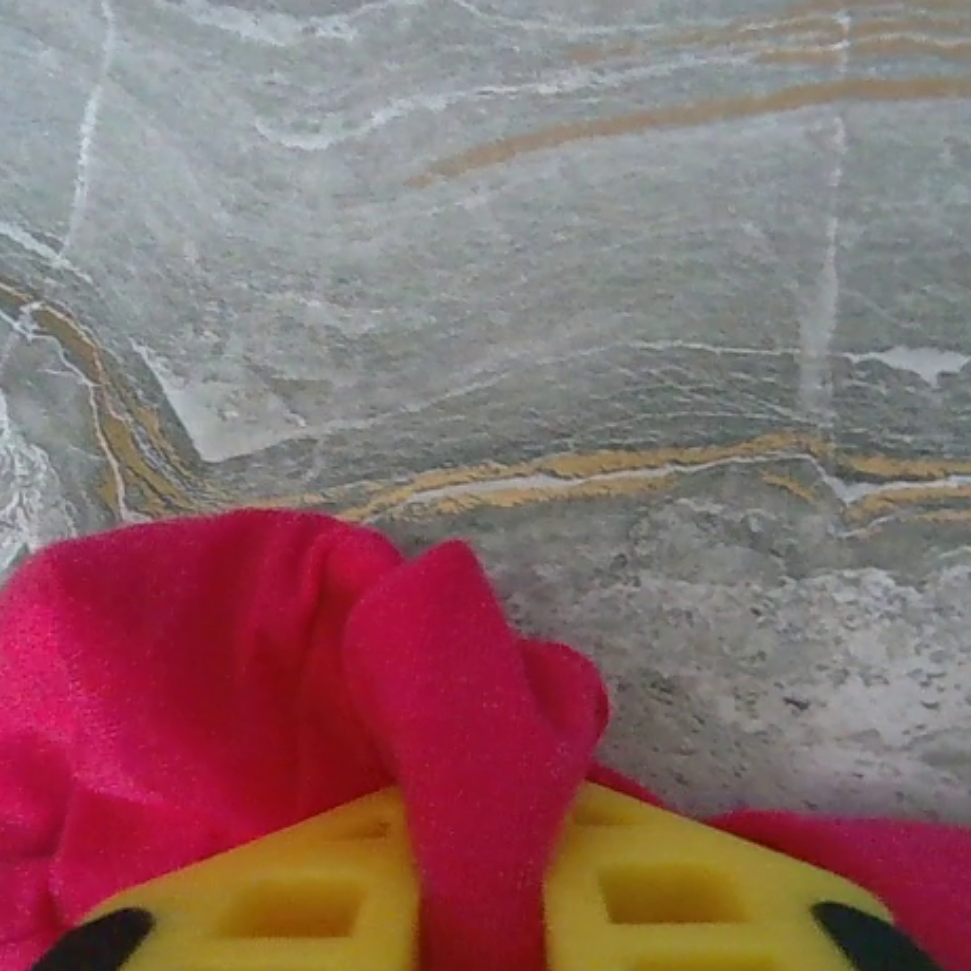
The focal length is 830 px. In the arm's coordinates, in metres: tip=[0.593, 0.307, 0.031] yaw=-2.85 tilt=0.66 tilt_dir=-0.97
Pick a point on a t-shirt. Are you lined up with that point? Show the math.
T-shirt: at (461, 739)
Spot straight below the gripper: (482, 819)
Gap right in the image: about 0.002 m
Gap up in the image: about 0.011 m
Image right, in the arm's axes = (cos(yaw), sin(yaw)) = (cos(-2.85), sin(-2.85)) = (-0.958, -0.287)
Image up, in the arm's axes = (-sin(yaw), cos(yaw)) = (0.287, -0.958)
Move = gap right * image right + gap up * image up = 0.002 * (-0.958, -0.287) + 0.011 * (0.287, -0.958) = (0.001, -0.011) m
Goal = tip + move = (0.593, 0.307) + (0.001, -0.011) = (0.594, 0.296) m
Length of the move = sqrt(0.001^2 + (-0.011)^2) = 0.011 m
Lined up (within 0.02 m)? 0.011 < 0.02, so yes
